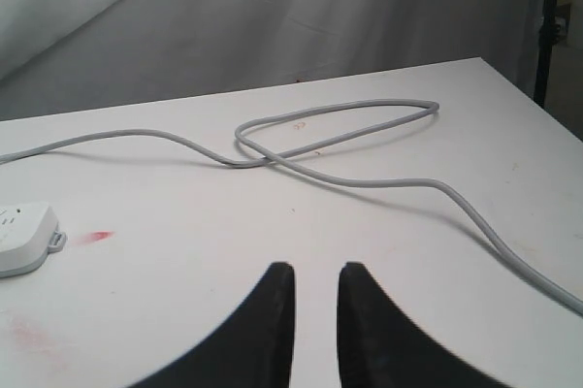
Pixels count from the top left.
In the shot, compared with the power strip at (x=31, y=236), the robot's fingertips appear lower.
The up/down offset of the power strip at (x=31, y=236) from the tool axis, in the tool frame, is 9.9 cm down.
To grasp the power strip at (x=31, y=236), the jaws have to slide left.
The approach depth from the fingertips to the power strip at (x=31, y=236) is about 25.2 cm.
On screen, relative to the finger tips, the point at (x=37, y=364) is lower.
